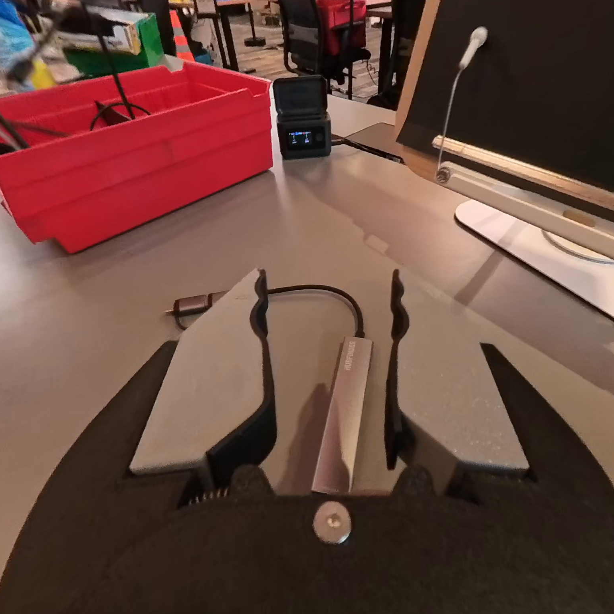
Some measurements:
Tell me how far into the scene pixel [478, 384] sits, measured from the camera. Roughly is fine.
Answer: 3 in
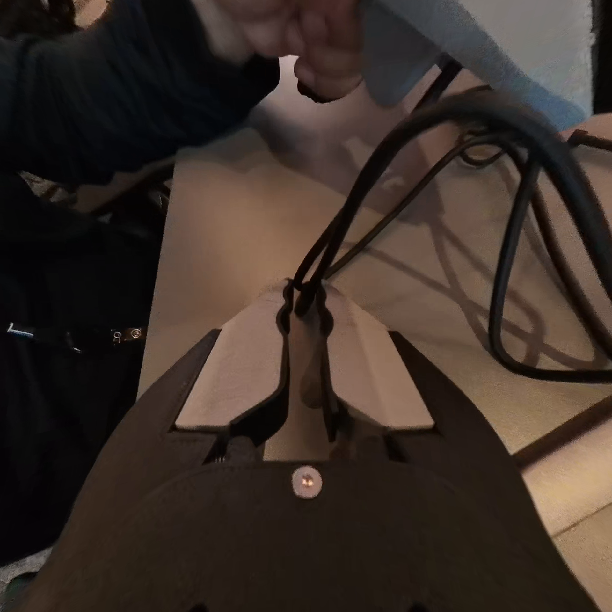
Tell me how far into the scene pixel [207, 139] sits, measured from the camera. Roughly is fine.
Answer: 9 in
